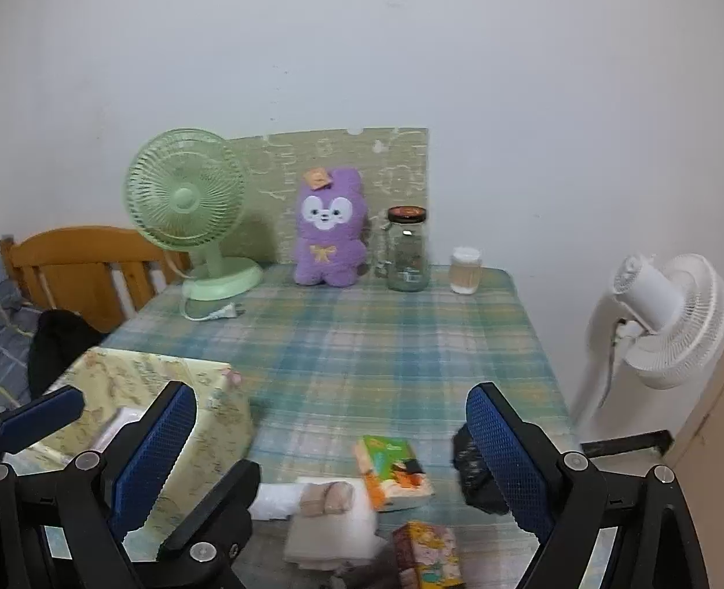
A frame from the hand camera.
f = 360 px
### Depth estimate for the spot at [599, 299], please. No need to be exact.
73 cm

### Work out whether the spot at [102, 352] or the spot at [123, 60] is the more distant one.
the spot at [123, 60]

### Camera distance of the spot at [504, 515]? No need to be exact.
26 cm

